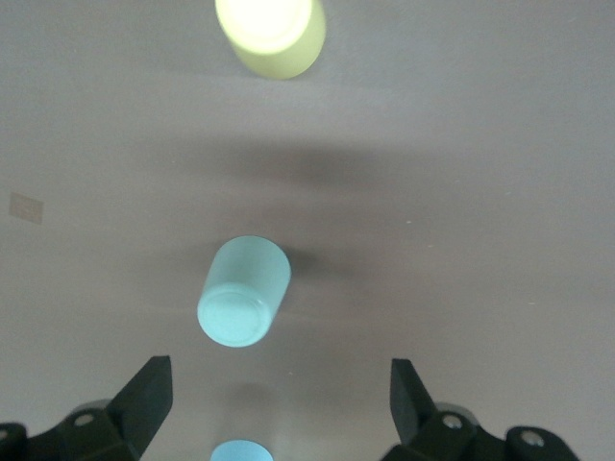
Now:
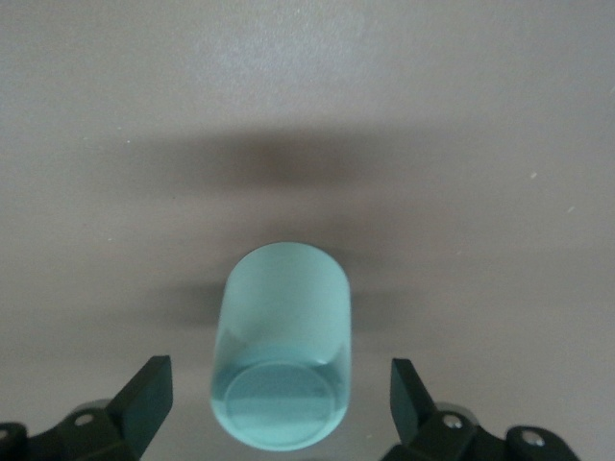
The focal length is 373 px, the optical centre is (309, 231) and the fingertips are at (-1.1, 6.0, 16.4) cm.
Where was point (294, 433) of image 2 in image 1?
[237, 336]
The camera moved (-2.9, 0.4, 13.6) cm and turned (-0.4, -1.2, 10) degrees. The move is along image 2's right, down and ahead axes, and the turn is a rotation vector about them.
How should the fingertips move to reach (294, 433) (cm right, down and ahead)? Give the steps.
Match in image 1: (237, 336)
Lens distortion: small
Corrected for the turn = (237, 336) rotated by (0.4, 1.2, -10) degrees = (264, 343)
Parallax in y = 343 - 433 = -90 px
Pixels from centre = 343 - 231 = 112 px
Depth = (focal length · move down - pixels from centre · move ahead) / parallax = (373 · 0.4 - 112 · 13.6) / (-90) = (149.2 - 1523.2) / (-90) = -1374 / (-90) = 15.3 cm
Right of the camera = (x - centre x) · depth / focal length = (294 - 309) · 15.3 / 373 = -0.6 cm
Down from the camera = (y - centre y) · depth / focal length = (433 - 231) · 15.3 / 373 = 8.3 cm
From the fingertips = (right, down, depth) - fingertips = (-0.6, 8.3, 15.3) - (-1.1, 6.0, 16.4) = (0.5, 2.3, -1.1) cm
Is that point where the fingertips would close? no
